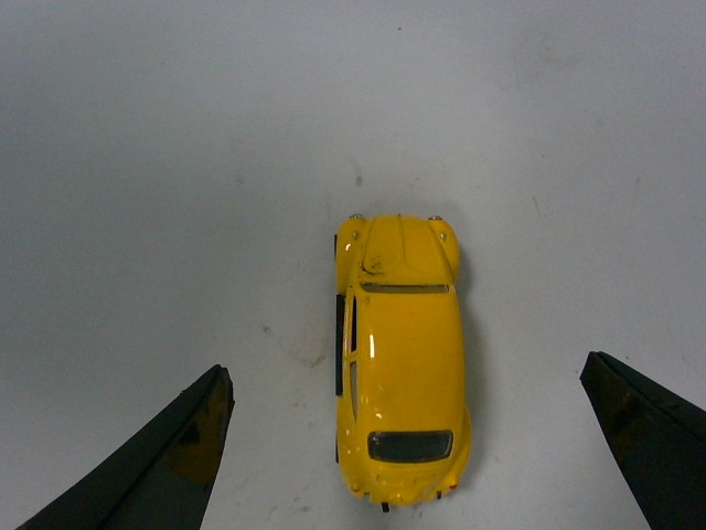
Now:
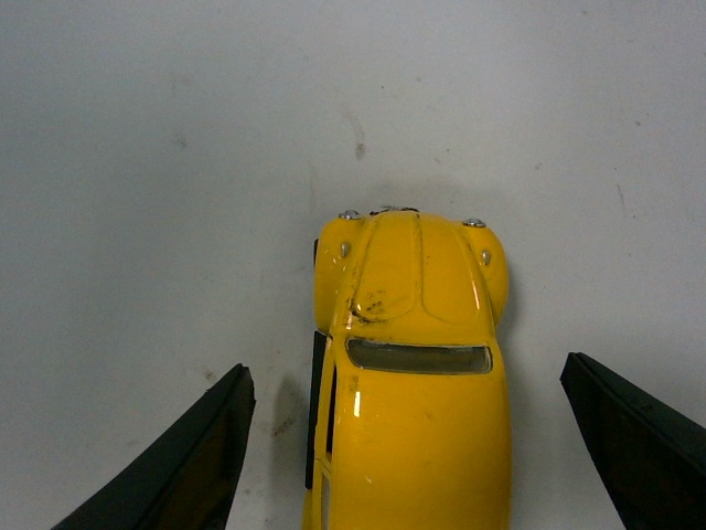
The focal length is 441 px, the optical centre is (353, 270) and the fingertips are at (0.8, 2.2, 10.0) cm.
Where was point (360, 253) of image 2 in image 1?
[365, 236]
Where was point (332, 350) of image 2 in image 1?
[351, 291]
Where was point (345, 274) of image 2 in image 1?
[356, 249]
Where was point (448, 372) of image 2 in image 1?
[421, 293]
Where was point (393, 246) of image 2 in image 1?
[385, 231]
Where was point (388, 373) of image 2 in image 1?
[386, 294]
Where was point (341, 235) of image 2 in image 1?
[352, 228]
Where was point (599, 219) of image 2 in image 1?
[521, 218]
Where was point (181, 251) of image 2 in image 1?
[243, 251]
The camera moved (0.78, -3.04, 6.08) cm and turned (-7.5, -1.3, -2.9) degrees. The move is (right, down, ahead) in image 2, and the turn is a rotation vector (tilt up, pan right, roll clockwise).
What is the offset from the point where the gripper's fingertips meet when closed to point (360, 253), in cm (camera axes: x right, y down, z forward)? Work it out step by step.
In image 1: (365, 236)
Lens distortion: small
Without the rotation = (365, 236) rotated by (7.5, 1.3, 2.9) degrees = (379, 178)
Shift in y = 178 − 253 = -75 px
Pixels from centre = 178 − 270 = -92 px
Depth = (focal length × move down − pixels from centre × move ahead) / shift = (441 × (-3.04) − (-92) × 6.08) / (-75) = (-1340.64 − (-559.36)) / (-75) = -781.28 / (-75) = 10.4 cm
Right of the camera = (x − centre x) × depth / focal length = (360 − 353) × 10.4 / 441 = 0.2 cm
Down from the camera = (y − centre y) × depth / focal length = (253 − 270) × 10.4 / 441 = -0.4 cm
From the fingertips = (right, down, depth) − fingertips = (0.2, -0.4, 10.4) − (0.8, 2.2, 10.0) = (-0.6, -2.6, 0.4) cm
Is that point where the fingertips would close? no
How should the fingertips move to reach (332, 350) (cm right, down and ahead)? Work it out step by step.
In image 1: (351, 291)
Lens distortion: small
Without the rotation = (351, 291) rotated by (7.5, 1.3, 2.9) degrees = (361, 233)
Shift in y = 233 − 350 = -117 px
Pixels from centre = 233 − 270 = -37 px
Depth = (focal length × move down − pixels from centre × move ahead) / shift = (441 × (-3.04) − (-37) × 6.08) / (-117) = (-1340.64 − (-224.96)) / (-117) = -1115.68 / (-117) = 9.5 cm
Right of the camera = (x − centre x) × depth / focal length = (332 − 353) × 9.5 / 441 = -0.5 cm
Down from the camera = (y − centre y) × depth / focal length = (350 − 270) × 9.5 / 441 = 1.7 cm
From the fingertips = (right, down, depth) − fingertips = (-0.5, 1.7, 9.5) − (0.8, 2.2, 10.0) = (-1.3, -0.5, -0.5) cm
Is that point where the fingertips would close? yes
